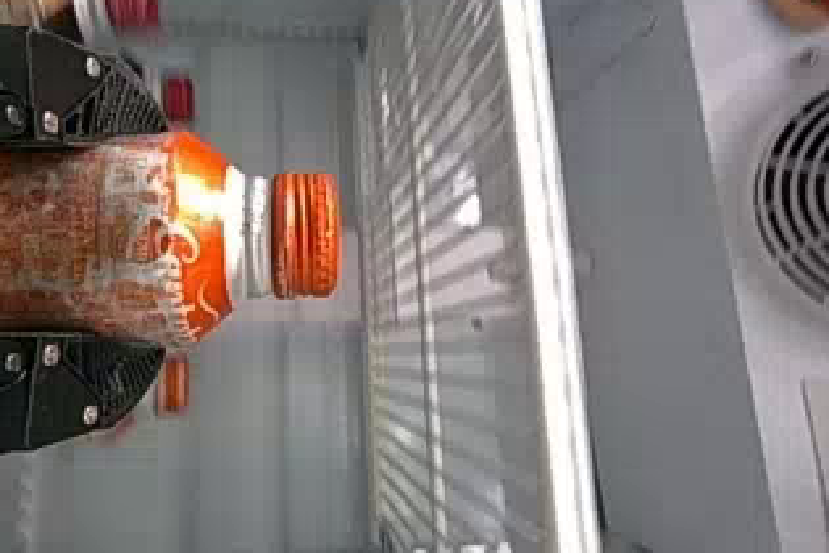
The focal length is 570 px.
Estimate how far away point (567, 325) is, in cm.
18.7
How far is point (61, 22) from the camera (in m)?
0.25
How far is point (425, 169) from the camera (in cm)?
34.7
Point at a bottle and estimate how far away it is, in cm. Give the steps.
Pixel: (114, 240)
Endpoints: (103, 146), (103, 335)
Size in pixels = 335 - 146 = 189 px
Physical size ≈ 5.1 cm
Distance from the camera = focal length * physical size / size in pixels = 570 * 5.1 / 189 = 15.4 cm
